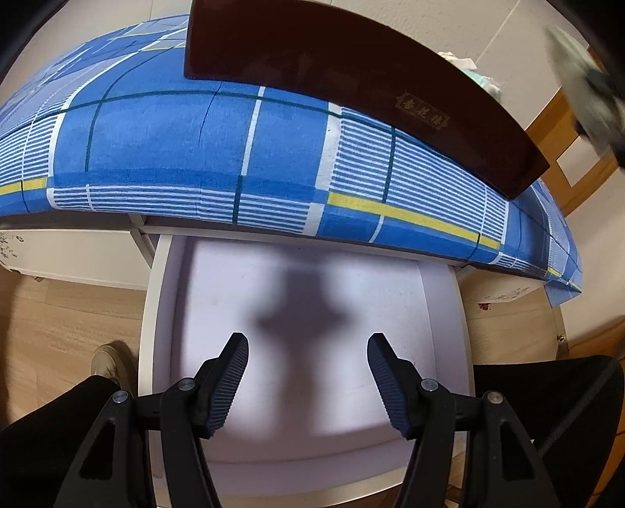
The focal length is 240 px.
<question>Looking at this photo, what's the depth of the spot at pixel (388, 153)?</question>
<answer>It's roughly 11.4 cm from the lens.</answer>
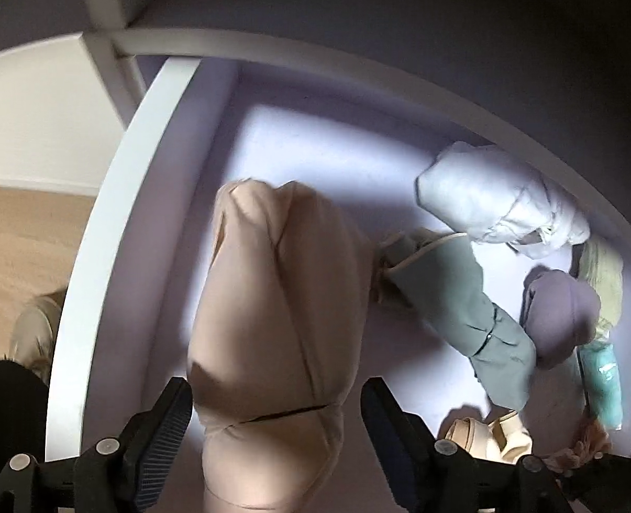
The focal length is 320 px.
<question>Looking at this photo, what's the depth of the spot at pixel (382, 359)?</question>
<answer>It's roughly 18.2 cm from the lens.</answer>
